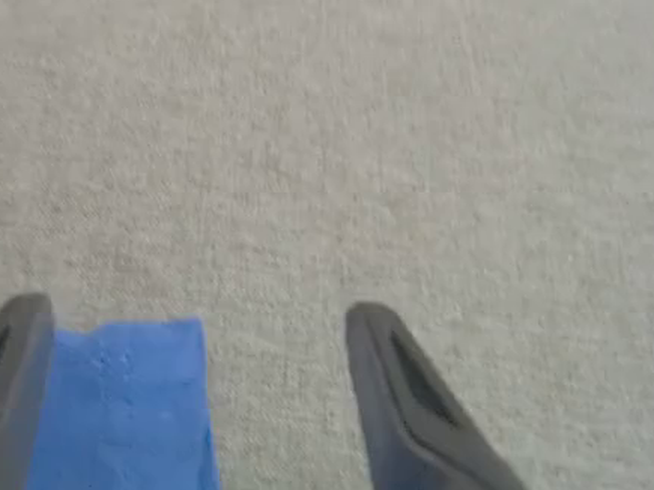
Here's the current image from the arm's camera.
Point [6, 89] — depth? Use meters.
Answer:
0.176 m
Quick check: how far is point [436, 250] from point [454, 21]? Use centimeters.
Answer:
8.4 cm
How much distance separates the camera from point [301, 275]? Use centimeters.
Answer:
16.6 cm
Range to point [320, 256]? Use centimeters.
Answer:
17.0 cm
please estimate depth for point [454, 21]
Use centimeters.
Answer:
22.9 cm
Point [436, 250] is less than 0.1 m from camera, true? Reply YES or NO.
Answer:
NO
